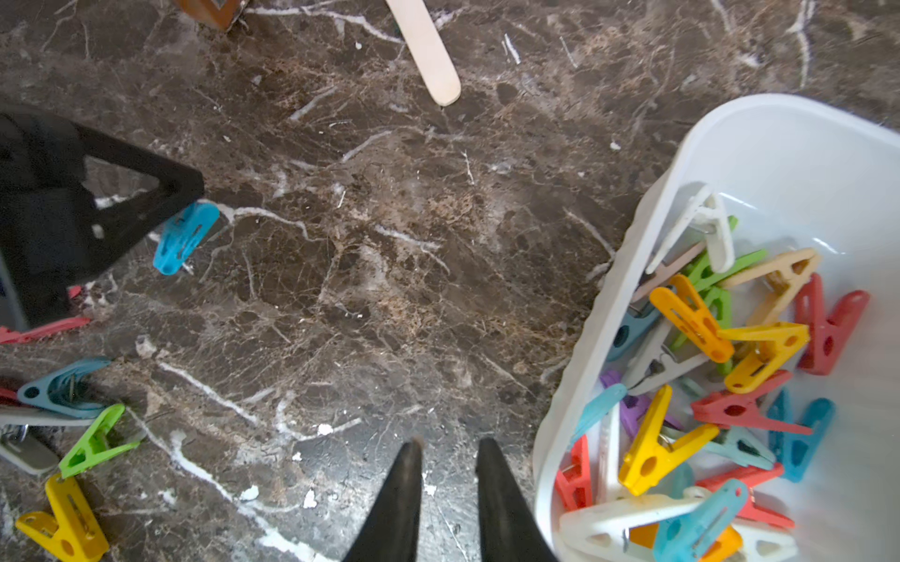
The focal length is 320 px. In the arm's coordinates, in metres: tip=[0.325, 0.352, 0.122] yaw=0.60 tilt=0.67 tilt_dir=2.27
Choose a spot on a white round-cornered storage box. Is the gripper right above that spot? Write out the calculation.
White round-cornered storage box: at (779, 145)
Going straight down, the gripper lands at: (462, 402)
Error right in the picture ≈ 0.170 m
Error up in the picture ≈ 0.132 m
Picture right, in the arm's axes = (cos(yaw), sin(yaw)) = (cos(0.60), sin(0.60)) = (0.825, 0.565)
Picture up, in the arm's axes = (-sin(yaw), cos(yaw)) = (-0.565, 0.825)
Move = error right × picture right + error up × picture up = 0.170 × (0.825, 0.565) + 0.132 × (-0.565, 0.825) = (0.066, 0.205) m
Goal = tip + move = (0.325, 0.352) + (0.066, 0.205) = (0.391, 0.557) m
Length of the move = √(0.066² + 0.205²) = 0.215 m
Lined up (within 0.02 m)? 0.215 ≥ 0.02, so no
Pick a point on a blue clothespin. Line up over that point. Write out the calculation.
Blue clothespin: at (185, 239)
Going straight down, the gripper lands at: (462, 402)
Error right in the picture ≈ -0.181 m
Error up in the picture ≈ 0.095 m
Picture right, in the arm's axes = (cos(yaw), sin(yaw)) = (cos(0.60), sin(0.60)) = (0.825, 0.565)
Picture up, in the arm's axes = (-sin(yaw), cos(yaw)) = (-0.565, 0.825)
Move = error right × picture right + error up × picture up = -0.181 × (0.825, 0.565) + 0.095 × (-0.565, 0.825) = (-0.203, -0.024) m
Goal = tip + move = (0.325, 0.352) + (-0.203, -0.024) = (0.122, 0.328) m
Length of the move = √((-0.203)² + (-0.024)²) = 0.204 m
Lined up already (within 0.02 m)? 0.204 ≥ 0.02, so no
